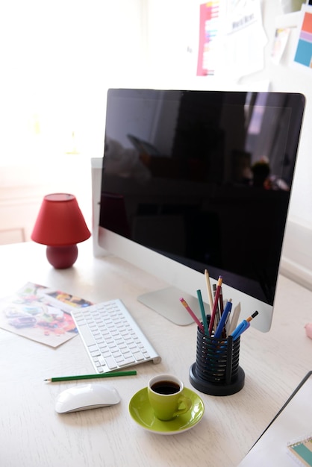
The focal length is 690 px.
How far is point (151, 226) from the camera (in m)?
1.498
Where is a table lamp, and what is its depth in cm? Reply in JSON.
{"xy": [60, 229], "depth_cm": 166.2}
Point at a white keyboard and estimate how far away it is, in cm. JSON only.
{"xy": [113, 336], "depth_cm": 138.0}
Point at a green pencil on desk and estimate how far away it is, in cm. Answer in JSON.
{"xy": [91, 376], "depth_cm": 124.7}
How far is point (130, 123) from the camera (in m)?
1.528
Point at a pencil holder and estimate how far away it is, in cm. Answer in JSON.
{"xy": [217, 365], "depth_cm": 120.9}
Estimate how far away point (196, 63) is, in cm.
201.4
